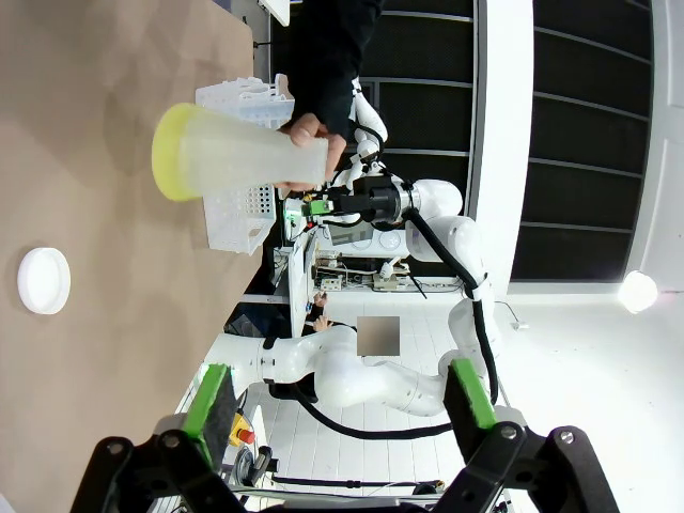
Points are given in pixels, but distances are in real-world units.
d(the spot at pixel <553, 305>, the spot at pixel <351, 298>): 2.83 m
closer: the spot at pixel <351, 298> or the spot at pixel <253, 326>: the spot at pixel <253, 326>
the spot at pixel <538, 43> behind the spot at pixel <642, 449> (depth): 1.22 m
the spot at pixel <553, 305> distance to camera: 4.79 m
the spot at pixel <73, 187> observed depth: 0.28 m
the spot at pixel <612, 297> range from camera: 4.84 m
